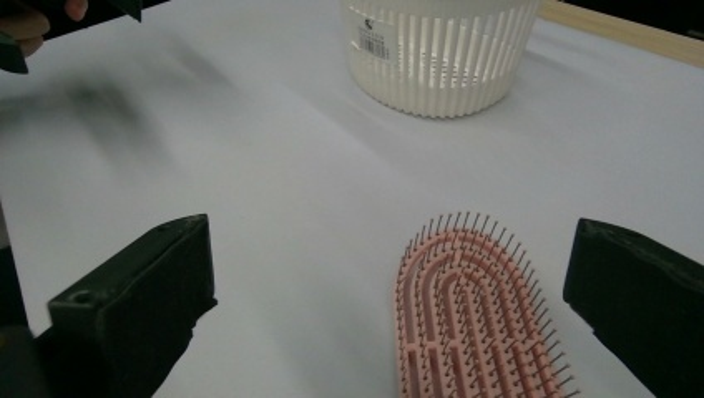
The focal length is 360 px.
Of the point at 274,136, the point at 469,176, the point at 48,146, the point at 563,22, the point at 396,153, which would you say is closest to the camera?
the point at 469,176

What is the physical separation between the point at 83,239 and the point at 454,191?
0.252 meters

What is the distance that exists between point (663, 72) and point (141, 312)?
40.3 centimetres

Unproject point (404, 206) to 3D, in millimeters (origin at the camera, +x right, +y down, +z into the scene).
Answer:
(34, 5, 235)

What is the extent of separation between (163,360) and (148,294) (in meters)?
0.015

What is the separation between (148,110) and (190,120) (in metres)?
0.050

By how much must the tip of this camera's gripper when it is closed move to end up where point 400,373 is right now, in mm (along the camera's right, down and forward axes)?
(14, 74, 53)

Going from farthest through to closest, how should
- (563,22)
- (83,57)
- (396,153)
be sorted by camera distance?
(83,57) → (563,22) → (396,153)

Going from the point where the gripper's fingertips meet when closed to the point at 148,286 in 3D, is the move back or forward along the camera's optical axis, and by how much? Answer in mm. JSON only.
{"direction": "back", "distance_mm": 48}

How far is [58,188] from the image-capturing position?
27.7cm

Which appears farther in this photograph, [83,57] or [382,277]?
[83,57]

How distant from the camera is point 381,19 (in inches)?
9.50

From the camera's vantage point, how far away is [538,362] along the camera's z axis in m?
0.164

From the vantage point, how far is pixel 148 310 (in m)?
0.064

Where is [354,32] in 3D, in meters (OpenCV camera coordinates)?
(0.002, -0.126, 0.272)

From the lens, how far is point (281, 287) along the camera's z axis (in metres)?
0.207

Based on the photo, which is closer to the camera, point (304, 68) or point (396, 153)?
point (396, 153)

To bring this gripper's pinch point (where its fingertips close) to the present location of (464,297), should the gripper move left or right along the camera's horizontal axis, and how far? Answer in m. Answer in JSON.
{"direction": "right", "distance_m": 0.048}

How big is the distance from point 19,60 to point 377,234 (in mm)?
241

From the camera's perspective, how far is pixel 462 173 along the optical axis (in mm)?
249

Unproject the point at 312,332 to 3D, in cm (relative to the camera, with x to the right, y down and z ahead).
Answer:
(-2.0, 7.0, 18.9)

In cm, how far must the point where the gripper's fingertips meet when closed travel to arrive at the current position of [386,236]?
11.2

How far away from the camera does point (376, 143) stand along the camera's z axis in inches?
10.81

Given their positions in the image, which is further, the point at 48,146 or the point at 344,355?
the point at 48,146

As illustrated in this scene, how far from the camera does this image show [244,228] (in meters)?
0.236

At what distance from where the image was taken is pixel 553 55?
33.0 centimetres

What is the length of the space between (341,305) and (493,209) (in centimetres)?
11.3
